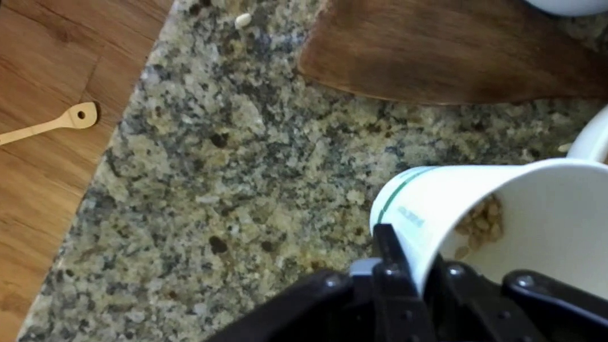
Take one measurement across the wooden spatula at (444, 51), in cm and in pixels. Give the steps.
Physical span ≈ 15.0 cm
Endpoints: (301, 51), (592, 51)
Span in the image = 592 − 301 = 291 px
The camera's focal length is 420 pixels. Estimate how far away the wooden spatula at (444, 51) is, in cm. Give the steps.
Distance = focal length × physical span / span in the image = 420 × 15.0 / 291 = 21.6 cm
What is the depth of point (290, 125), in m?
0.232
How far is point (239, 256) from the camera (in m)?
0.250
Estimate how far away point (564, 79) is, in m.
0.216
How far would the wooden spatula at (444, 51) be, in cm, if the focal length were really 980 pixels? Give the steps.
Distance = focal length × physical span / span in the image = 980 × 15.0 / 291 = 50.5 cm
